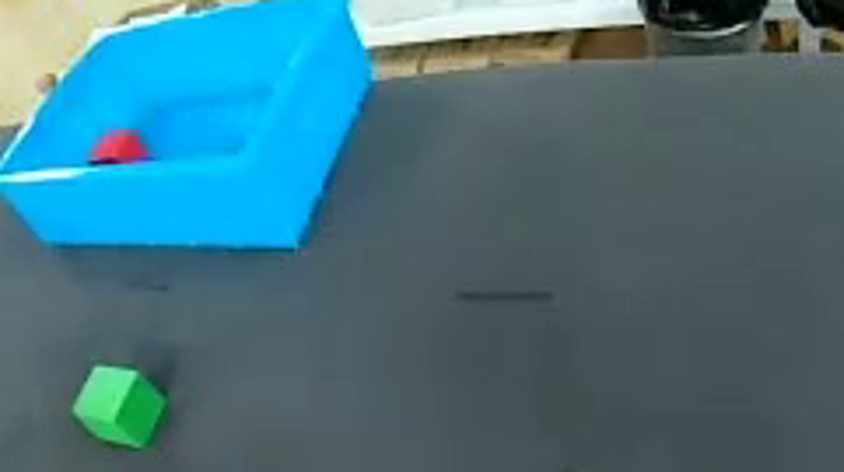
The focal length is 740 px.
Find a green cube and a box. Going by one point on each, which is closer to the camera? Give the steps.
Green cube: at (113, 407), depth ~ 34.7 cm
Box: at (187, 194), depth ~ 40.6 cm
Compare the depths: 34.7 < 40.6
Closer: green cube
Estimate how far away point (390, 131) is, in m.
0.458
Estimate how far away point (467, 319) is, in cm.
34.1
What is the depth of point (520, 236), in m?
0.362
